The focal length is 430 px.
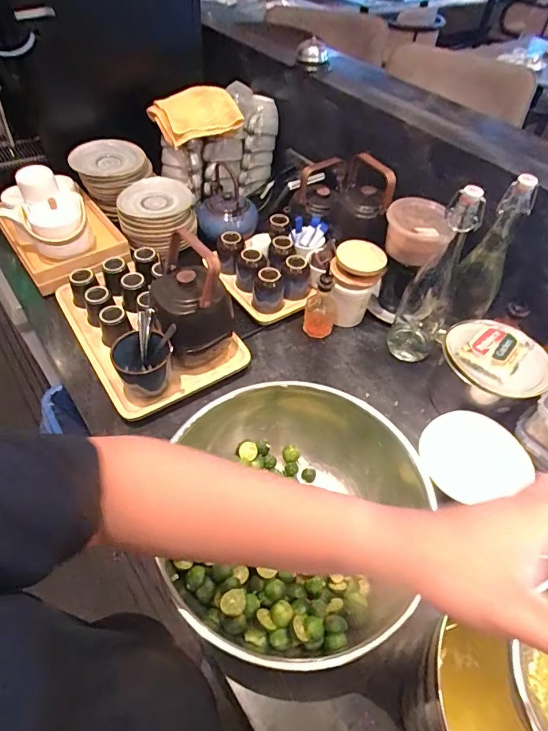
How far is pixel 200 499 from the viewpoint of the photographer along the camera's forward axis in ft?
1.046

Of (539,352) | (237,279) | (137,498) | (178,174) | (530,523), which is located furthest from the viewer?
(178,174)

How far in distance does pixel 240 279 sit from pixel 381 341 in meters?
0.299

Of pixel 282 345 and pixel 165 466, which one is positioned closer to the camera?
pixel 165 466

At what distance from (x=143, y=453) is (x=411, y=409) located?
516 mm

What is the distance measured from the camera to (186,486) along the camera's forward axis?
32.6cm

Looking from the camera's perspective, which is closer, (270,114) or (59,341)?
(59,341)

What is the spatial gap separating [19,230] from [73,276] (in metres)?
0.160

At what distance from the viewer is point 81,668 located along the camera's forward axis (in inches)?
10.95

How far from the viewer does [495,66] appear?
46.90 inches

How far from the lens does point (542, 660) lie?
37.8 cm

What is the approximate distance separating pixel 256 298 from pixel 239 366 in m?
0.158

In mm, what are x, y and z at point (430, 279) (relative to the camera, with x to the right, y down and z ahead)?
(257, -142, 711)

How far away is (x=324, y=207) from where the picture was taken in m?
0.909

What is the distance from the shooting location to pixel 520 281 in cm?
70.1

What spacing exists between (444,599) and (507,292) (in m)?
0.619

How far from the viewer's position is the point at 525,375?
0.639 metres

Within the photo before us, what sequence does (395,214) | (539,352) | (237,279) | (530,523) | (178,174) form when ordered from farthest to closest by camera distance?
(178,174), (237,279), (395,214), (539,352), (530,523)

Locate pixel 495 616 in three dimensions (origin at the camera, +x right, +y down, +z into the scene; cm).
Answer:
(11.5, 13.0, 22.4)

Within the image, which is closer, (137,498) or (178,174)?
(137,498)

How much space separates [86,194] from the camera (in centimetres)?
97.9

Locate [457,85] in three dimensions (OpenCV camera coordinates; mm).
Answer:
(529, -805, 1245)

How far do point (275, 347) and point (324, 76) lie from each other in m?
0.581
